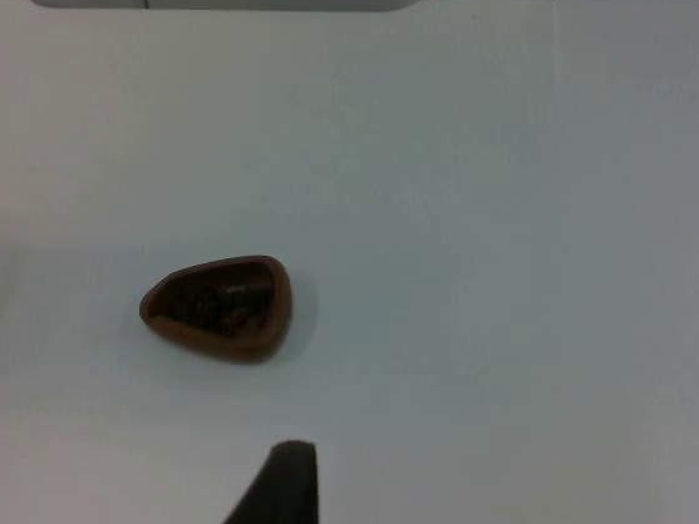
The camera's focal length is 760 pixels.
[request] In this picture, how far from the camera is pixel (428, 48)?
[A] 693 mm
[B] 1008 mm
[reply] A
[request] which one closer to camera, pixel (528, 256) or pixel (339, 98)?
[A] pixel (339, 98)
[B] pixel (528, 256)
[reply] B
[request] please estimate depth for the cup located at (218, 306)
[A] 899 mm
[B] 498 mm
[reply] B
[request] Pixel (96, 173) is it farther from camera than pixel (644, 387)?
[A] No
[B] Yes
[reply] B
[request] Compute the depth of pixel (29, 196) in camera coordinates.
[A] 402 mm
[B] 587 mm
[reply] B
[request] Quick one: depth of pixel (87, 139)?
[A] 1861 mm
[B] 1296 mm
[C] 903 mm
[D] 629 mm
[reply] D
